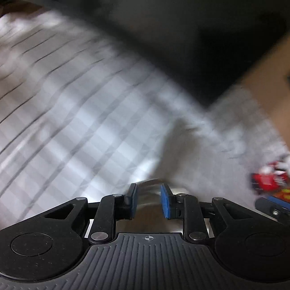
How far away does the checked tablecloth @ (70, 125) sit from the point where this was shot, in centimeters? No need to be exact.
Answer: 28 cm from the camera.
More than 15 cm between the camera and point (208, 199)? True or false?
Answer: true
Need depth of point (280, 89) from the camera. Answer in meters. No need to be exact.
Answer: 0.35 m or so.
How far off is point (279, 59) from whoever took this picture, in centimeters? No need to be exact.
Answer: Depth: 31 cm.
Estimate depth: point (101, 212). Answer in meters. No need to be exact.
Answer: The camera is 0.08 m from point (101, 212).
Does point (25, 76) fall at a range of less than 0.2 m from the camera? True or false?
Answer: false
